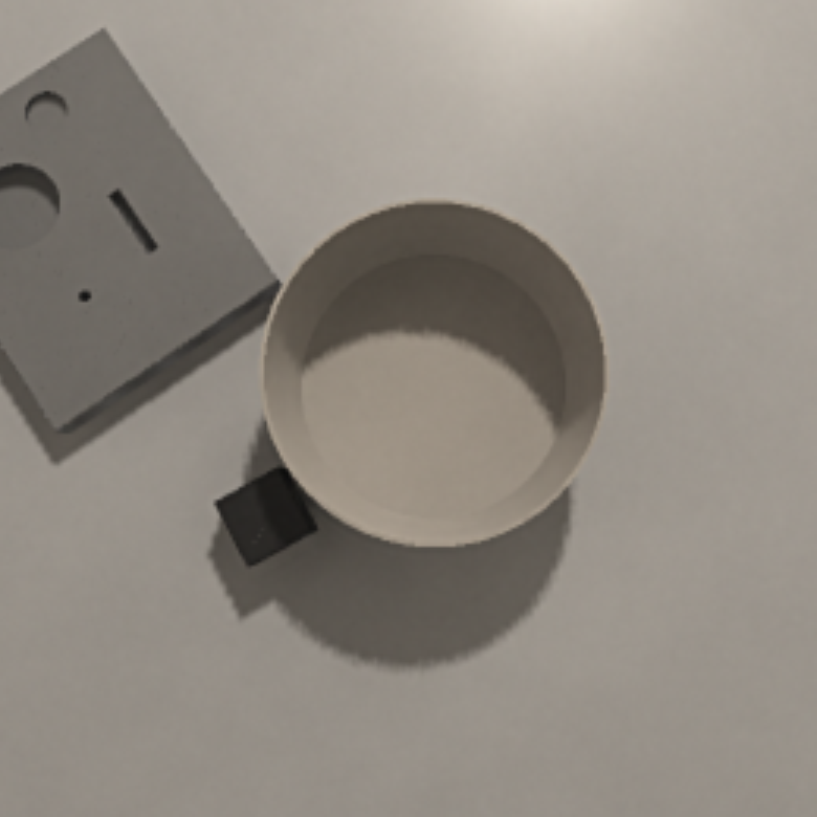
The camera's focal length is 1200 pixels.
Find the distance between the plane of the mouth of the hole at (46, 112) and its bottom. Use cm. 0.4 centimetres
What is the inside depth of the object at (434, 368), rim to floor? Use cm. 4.9 centimetres
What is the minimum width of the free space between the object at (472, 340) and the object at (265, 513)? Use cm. 0.7 centimetres
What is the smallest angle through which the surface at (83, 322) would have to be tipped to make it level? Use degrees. 0 degrees
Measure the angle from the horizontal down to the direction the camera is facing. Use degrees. 85 degrees
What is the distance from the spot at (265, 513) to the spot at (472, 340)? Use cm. 9.2 centimetres
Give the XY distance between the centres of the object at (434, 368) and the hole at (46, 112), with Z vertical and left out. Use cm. 16.4 centimetres
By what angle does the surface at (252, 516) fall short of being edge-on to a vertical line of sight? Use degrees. 90 degrees
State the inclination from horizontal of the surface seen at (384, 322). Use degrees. 0 degrees
